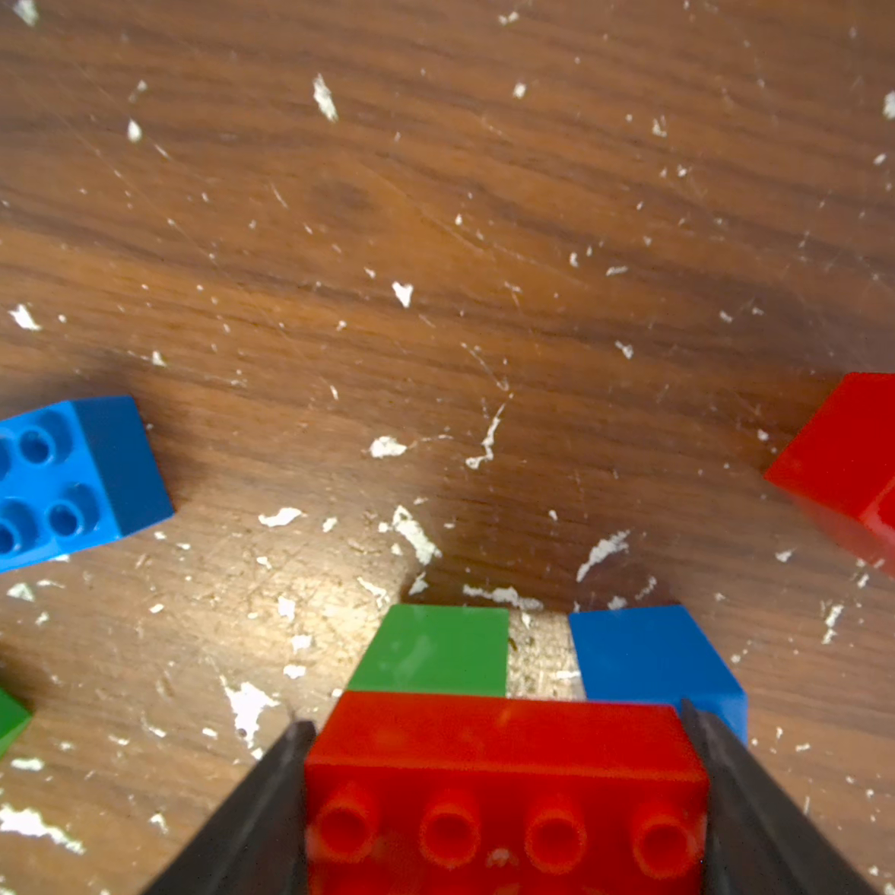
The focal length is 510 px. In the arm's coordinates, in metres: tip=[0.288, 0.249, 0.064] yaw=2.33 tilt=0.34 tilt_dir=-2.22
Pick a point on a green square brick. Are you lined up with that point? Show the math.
Green square brick: pixel (439, 648)
Going straight down, the gripper lands at: (489, 752)
Error right in the image ≈ -0.013 m
Error up in the image ≈ 0.010 m
Image right, in the arm's axes = (cos(yaw), sin(yaw)) = (cos(2.33), sin(2.33)) = (-0.688, 0.725)
Image up, in the arm's axes = (-sin(yaw), cos(yaw)) = (-0.725, -0.688)
Move = error right × image right + error up × image up = -0.013 × (-0.688, 0.725) + 0.010 × (-0.725, -0.688) = (0.002, -0.016) m
Goal = tip + move = (0.288, 0.249) + (0.002, -0.016) = (0.290, 0.233) m
Distance to move = √(0.002² + (-0.016)²) = 0.016 m
Lined up (within 0.02 m)? 0.016 < 0.02, so yes
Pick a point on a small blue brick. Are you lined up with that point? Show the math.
Small blue brick: pixel (647, 654)
Going straight down, the gripper lands at: (489, 752)
Error right in the image ≈ 0.034 m
Error up in the image ≈ 0.007 m
Image right, in the arm's axes = (cos(yaw), sin(yaw)) = (cos(2.33), sin(2.33)) = (-0.688, 0.725)
Image up, in the arm's axes = (-sin(yaw), cos(yaw)) = (-0.725, -0.688)
Move = error right × image right + error up × image up = 0.034 × (-0.688, 0.725) + 0.007 × (-0.725, -0.688) = (-0.028, 0.020) m
Goal = tip + move = (0.288, 0.249) + (-0.028, 0.020) = (0.260, 0.269) m
Distance to move = √((-0.028)² + 0.020²) = 0.034 m
Lined up (within 0.02 m)? 0.034 ≥ 0.02, so no
